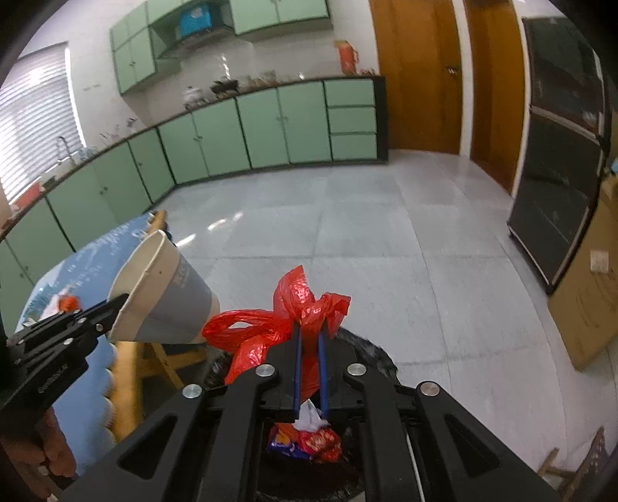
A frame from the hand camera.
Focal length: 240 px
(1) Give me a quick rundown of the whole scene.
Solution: It's a kitchen with green cabinets along the walls, a dark countertop, grey floor tiles and brown doors at the back. A robot gripper is in the foreground above a bin with a dark liner, and a table with a blue cloth is on the left. Another arm or gripper reaches in from the left edge.
(2) Depth of the surface at column 112, row 260 minus depth of the knotted red plastic bag near column 286, row 324 in inches? A rough figure will do.
Solution: 9
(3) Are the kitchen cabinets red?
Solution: No, they're green.
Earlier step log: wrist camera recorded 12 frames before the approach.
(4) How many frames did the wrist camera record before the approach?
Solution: 12 frames
(5) The surface at column 151, row 287 — depth in inches? A rough figure will do.
Solution: 4
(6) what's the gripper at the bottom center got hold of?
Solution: A red plastic bag
